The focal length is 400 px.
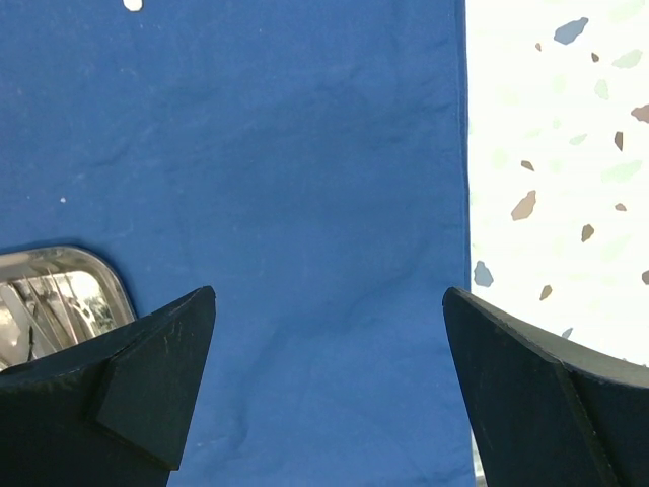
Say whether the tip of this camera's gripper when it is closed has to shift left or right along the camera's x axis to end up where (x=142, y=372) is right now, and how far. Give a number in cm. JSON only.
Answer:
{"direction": "left", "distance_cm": 4.3}

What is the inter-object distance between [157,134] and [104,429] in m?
0.198

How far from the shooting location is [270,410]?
0.304m

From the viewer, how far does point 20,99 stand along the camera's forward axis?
8.95 inches

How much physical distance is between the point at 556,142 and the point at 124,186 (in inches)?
10.52

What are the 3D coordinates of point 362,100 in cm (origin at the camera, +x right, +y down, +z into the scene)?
(1.7, -8.6, 23.0)

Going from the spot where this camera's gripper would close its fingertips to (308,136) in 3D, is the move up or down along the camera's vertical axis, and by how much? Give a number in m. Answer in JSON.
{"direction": "up", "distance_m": 0.085}

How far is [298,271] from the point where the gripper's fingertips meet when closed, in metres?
0.117

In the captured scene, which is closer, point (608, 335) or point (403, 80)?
point (403, 80)

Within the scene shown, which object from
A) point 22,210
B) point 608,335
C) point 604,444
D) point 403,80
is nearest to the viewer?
point 604,444

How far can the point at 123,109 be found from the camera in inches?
9.05

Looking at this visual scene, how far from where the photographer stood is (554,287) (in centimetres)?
27.8

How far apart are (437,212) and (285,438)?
211 mm

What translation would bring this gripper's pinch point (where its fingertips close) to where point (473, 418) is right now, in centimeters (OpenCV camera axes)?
(4.4, 3.4, -2.8)

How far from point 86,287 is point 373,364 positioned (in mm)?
206

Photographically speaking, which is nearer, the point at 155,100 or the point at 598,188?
the point at 155,100

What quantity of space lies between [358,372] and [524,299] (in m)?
0.130

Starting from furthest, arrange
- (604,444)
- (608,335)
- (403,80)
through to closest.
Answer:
(608,335)
(403,80)
(604,444)

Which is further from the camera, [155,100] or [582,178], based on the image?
[582,178]

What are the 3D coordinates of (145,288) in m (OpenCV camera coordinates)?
(-0.126, 0.026, 0.267)

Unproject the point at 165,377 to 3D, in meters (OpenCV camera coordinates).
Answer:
(-0.044, 0.034, 0.105)

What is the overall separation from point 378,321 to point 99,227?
0.194 metres

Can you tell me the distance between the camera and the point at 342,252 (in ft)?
0.856

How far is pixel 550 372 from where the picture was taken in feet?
0.256

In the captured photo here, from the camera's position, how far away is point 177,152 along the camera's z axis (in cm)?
23.9

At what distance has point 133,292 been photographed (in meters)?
0.267

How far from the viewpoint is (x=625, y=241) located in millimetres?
266
